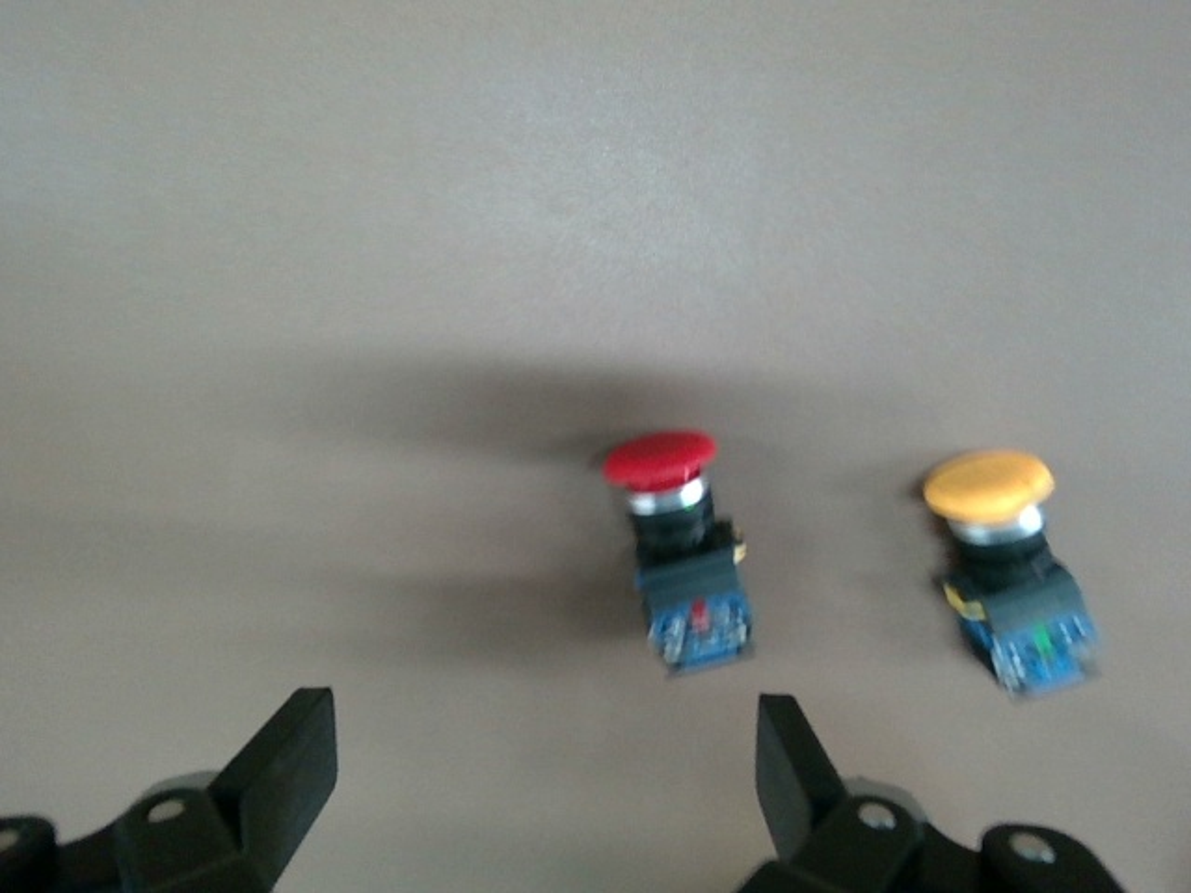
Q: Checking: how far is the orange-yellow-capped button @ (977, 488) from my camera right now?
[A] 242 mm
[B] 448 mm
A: [A] 242 mm
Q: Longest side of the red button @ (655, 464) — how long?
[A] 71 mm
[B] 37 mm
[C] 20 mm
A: [B] 37 mm
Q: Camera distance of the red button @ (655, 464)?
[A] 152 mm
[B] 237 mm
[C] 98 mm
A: [B] 237 mm
